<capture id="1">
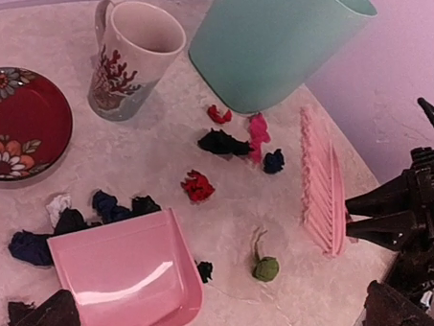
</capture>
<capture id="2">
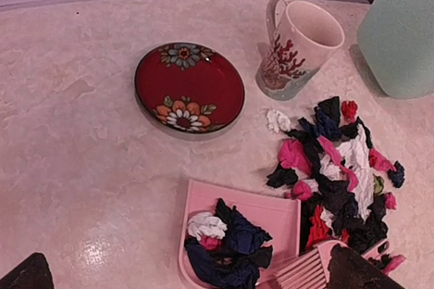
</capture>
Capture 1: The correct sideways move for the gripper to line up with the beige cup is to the left.
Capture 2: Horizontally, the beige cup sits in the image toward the right.
